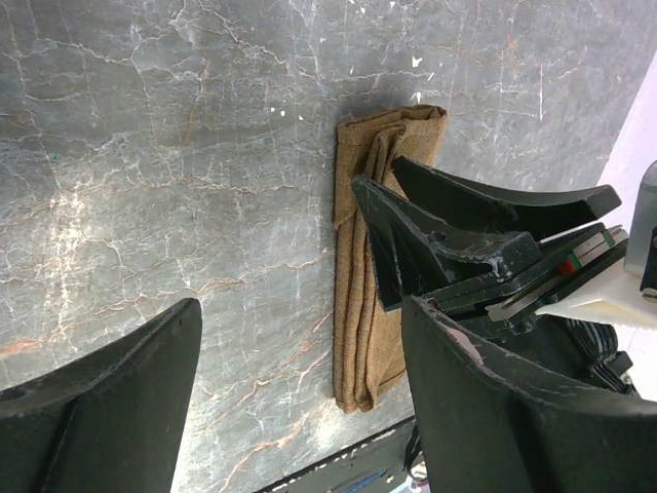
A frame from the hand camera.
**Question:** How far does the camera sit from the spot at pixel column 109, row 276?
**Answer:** 20.1 centimeters

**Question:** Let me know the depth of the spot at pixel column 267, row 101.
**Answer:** 22.9 centimeters

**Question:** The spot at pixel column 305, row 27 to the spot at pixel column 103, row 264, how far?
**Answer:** 15.5 centimeters

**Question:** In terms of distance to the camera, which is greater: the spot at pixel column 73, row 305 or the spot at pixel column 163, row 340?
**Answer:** the spot at pixel column 73, row 305

